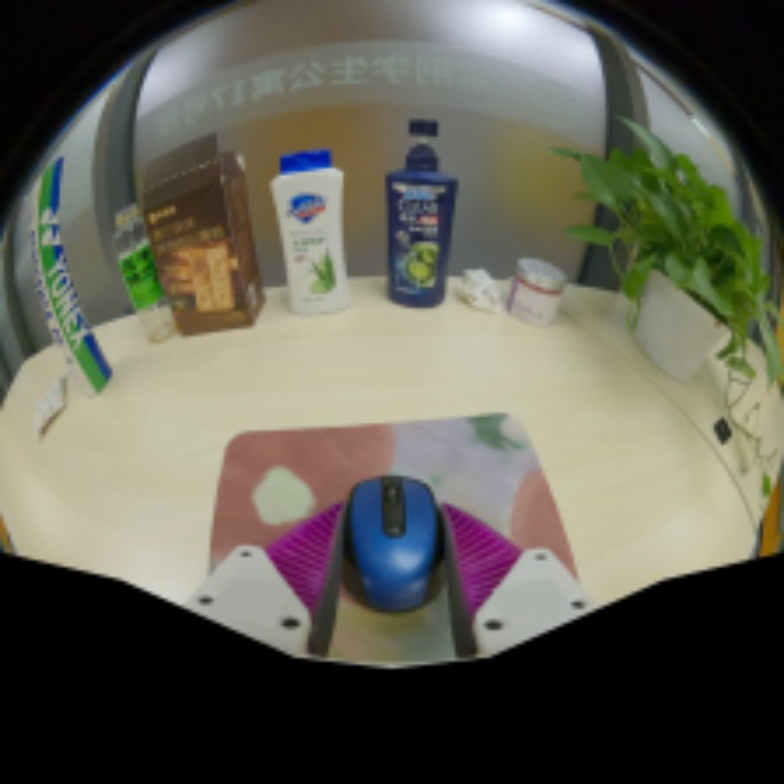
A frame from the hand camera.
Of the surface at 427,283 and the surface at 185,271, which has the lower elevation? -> the surface at 427,283
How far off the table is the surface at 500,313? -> about 0.0 cm
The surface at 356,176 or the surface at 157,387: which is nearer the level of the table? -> the surface at 157,387
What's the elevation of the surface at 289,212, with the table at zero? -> about 13.6 cm
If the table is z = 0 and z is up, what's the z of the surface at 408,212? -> about 12.6 cm
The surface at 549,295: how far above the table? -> about 4.7 cm
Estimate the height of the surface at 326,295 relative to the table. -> about 2.9 cm
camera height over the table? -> about 20.4 cm
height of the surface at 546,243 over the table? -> about 4.8 cm
